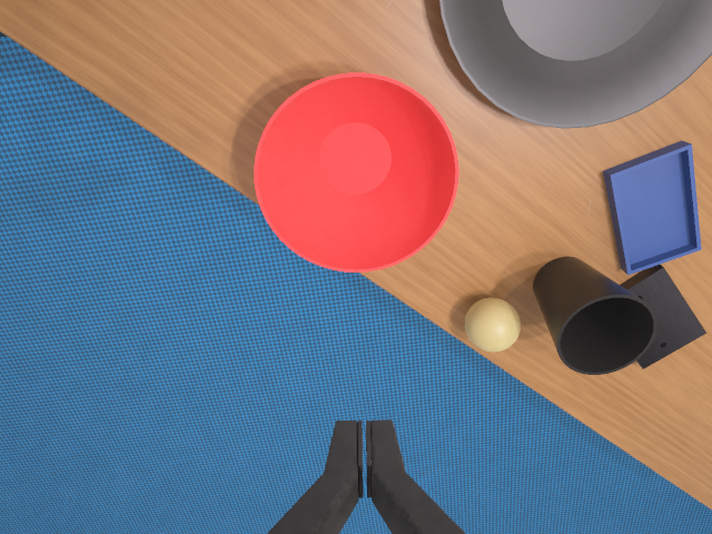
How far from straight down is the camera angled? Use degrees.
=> 28
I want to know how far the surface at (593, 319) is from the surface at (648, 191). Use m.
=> 0.14
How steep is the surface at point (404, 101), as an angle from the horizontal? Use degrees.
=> 61
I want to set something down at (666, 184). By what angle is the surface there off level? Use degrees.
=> 0
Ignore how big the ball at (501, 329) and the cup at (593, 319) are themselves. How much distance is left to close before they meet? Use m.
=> 0.02
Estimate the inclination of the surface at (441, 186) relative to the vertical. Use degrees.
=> 23
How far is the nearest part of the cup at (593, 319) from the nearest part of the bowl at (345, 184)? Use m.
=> 0.14
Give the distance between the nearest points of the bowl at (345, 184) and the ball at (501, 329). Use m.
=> 0.12
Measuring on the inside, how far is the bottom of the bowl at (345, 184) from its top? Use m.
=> 0.07
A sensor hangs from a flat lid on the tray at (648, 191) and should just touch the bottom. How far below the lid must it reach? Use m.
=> 0.01
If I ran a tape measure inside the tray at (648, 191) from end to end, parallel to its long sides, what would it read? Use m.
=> 0.11
